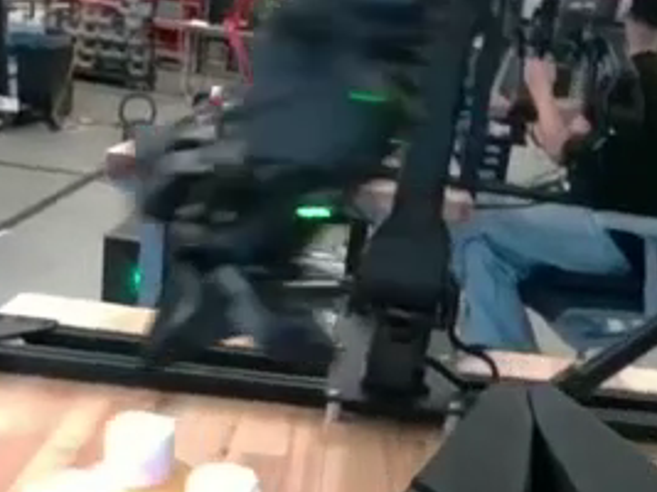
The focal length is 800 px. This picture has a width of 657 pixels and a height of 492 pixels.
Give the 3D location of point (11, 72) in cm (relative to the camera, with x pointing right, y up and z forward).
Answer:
(-204.2, 112.4, 568.2)

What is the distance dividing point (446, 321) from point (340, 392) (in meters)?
0.115

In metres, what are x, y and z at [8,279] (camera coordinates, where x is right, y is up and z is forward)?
(-1.204, -0.135, 3.267)

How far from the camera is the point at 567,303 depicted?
200.6 centimetres

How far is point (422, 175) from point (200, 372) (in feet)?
0.886

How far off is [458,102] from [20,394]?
0.438m

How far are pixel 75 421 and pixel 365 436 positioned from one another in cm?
23.6

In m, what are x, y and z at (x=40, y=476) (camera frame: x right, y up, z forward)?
(-0.202, -0.165, 0.594)

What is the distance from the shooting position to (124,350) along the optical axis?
2.574ft

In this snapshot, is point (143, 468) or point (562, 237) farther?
point (562, 237)

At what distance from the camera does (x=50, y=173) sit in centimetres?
476.7

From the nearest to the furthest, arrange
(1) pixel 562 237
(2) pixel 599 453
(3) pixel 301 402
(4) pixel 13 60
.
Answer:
1. (2) pixel 599 453
2. (3) pixel 301 402
3. (1) pixel 562 237
4. (4) pixel 13 60

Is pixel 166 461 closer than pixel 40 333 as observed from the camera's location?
Yes

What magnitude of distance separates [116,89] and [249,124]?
18.535ft

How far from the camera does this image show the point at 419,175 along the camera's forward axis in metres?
0.668

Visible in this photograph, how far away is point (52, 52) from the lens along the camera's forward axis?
564.7 cm

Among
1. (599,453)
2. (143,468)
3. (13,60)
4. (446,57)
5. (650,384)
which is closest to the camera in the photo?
(599,453)

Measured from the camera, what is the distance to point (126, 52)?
568.1 centimetres

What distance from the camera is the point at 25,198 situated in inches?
168.72

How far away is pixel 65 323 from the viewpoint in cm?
81.7

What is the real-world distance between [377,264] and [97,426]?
263 millimetres

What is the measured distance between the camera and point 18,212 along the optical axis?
4.079 metres

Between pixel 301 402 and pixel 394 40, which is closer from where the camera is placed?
pixel 394 40
